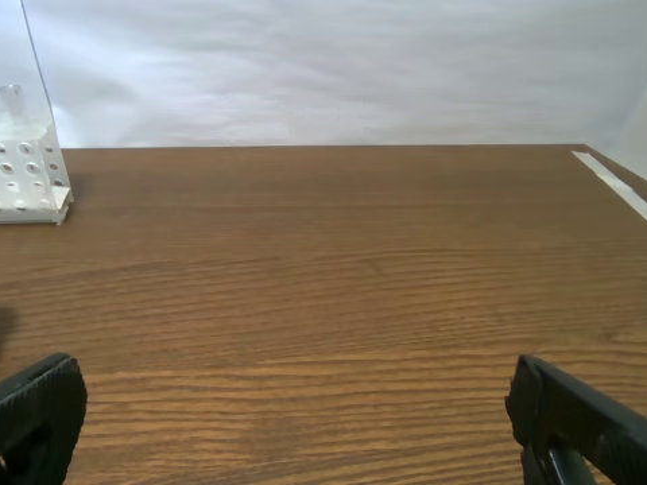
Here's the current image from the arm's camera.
- How far is the surface at x=454, y=213 from me, looking through this camera? A rough figure will do.
- 51 centimeters.
- Give the depth of the surface at x=481, y=77 relative to the camera. A rough figure will do.
- 63 centimeters.
- Figure out whether the surface at x=619, y=286 or the surface at x=301, y=345 is nearer the camera.
- The surface at x=301, y=345.
- What's the range from the camera to the surface at x=494, y=302? A rough figure will do.
- 39 centimeters.
- Which lies at a shorter distance from the camera: the surface at x=448, y=38 or the surface at x=216, y=233?
- The surface at x=216, y=233.
- Length of the straight line joining the surface at x=494, y=302 and the surface at x=448, y=38? A rough figure will do.
- 38 centimeters.
